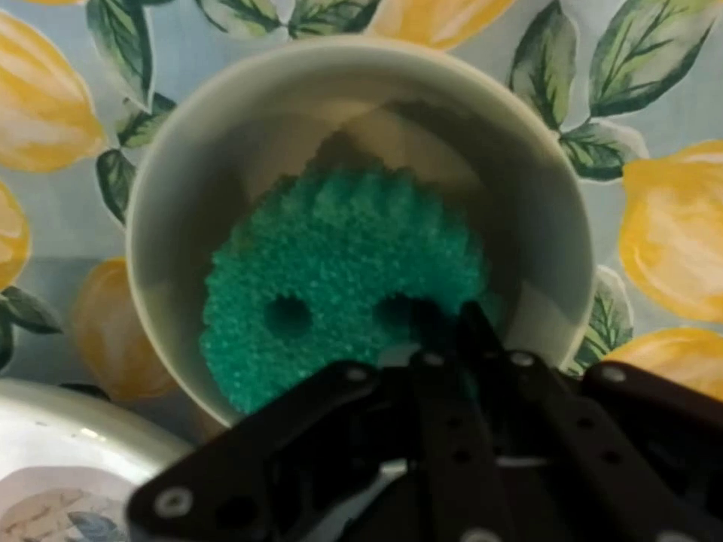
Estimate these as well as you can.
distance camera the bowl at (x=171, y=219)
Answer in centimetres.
19.2 cm.
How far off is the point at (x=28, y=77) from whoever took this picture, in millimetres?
228 mm.
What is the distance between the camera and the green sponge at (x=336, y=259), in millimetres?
159 mm.
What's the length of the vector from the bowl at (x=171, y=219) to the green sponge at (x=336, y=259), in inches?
2.7 in.
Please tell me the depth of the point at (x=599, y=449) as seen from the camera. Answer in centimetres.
9.1 cm.
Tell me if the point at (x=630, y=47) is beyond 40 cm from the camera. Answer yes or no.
No.
